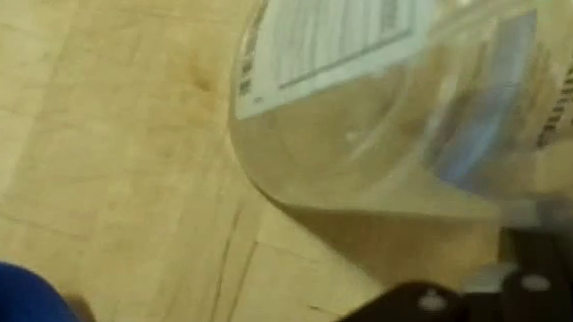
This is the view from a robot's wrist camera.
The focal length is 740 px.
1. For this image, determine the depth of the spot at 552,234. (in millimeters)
141
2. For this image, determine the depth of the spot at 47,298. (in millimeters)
194
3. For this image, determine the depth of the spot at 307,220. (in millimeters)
236
